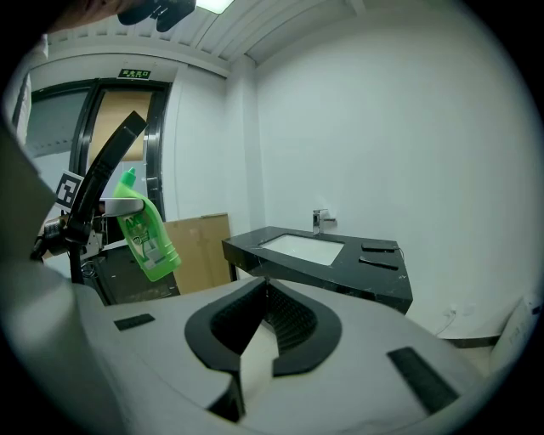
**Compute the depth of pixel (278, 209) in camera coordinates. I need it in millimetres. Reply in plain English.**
Along the camera's viewing axis, pixel (278, 209) is 1100 millimetres out.

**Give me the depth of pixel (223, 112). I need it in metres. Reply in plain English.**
Looking through the camera, pixel (223, 112) is about 1.105 metres away.

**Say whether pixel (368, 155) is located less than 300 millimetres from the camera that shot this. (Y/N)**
N

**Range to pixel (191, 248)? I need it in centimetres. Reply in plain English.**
Looking through the camera, pixel (191, 248) is about 98.7 centimetres away.

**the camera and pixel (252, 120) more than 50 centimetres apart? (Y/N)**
Y

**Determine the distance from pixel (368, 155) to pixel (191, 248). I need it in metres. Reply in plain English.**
The real-world distance between pixel (368, 155) and pixel (191, 248) is approximately 1.438 metres.

